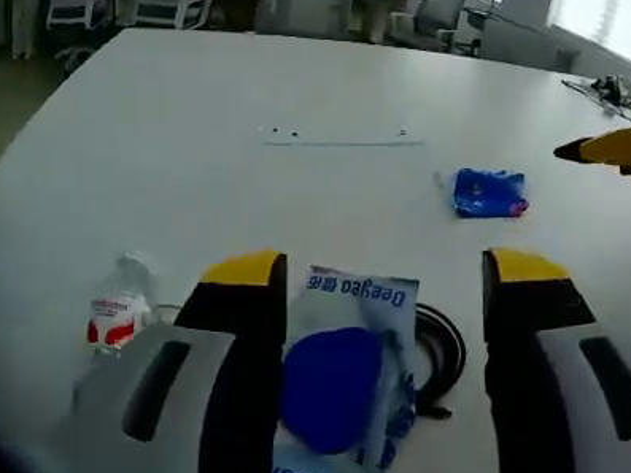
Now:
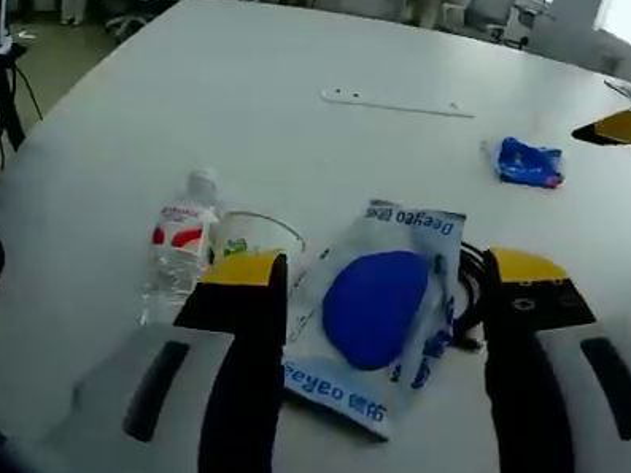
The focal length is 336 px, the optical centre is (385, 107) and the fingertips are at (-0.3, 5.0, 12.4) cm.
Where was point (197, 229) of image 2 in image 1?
[129, 323]
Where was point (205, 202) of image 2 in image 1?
[135, 290]
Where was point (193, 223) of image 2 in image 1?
[123, 317]
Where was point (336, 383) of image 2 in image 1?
[299, 470]
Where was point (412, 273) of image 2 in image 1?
[365, 351]
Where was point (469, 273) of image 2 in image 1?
[430, 334]
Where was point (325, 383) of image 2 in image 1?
[286, 471]
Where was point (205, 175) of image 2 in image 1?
[135, 256]
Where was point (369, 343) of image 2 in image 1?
[329, 427]
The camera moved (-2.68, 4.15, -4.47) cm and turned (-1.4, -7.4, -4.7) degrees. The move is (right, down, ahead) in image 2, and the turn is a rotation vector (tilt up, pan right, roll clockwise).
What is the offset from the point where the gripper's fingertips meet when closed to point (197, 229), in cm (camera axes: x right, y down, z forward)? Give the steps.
Match in image 1: (129, 323)
Lens distortion: too large to triangulate
Estimated depth ~ 21.8 cm
Right of the camera ~ -14.5 cm
Down from the camera ~ 9.5 cm
From the fingertips = (right, down, depth) - fingertips = (-14.5, 9.5, 21.8) - (-0.3, 5.0, 12.4) = (-14.2, 4.5, 9.4) cm
Between the fingers? no
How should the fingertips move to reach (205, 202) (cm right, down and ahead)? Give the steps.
Match in image 1: (135, 290)
Lens distortion: too large to triangulate
Estimated depth ~ 25.7 cm
Right of the camera ~ -15.8 cm
Down from the camera ~ 8.4 cm
From the fingertips = (right, down, depth) - fingertips = (-15.8, 8.4, 25.7) - (-0.3, 5.0, 12.4) = (-15.5, 3.4, 13.3) cm
Between the fingers? no
